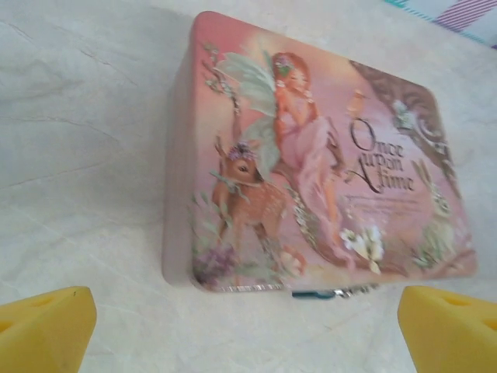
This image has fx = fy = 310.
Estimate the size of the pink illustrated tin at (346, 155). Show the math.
Real span: about 25.2 cm
Endpoints: (167, 149), (450, 159)
Span in pixels = sqrt((450 - 167)^2 + (159 - 149)^2) = 283 px
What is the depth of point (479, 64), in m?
0.575
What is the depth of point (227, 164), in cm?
17.3
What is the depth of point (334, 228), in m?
0.195
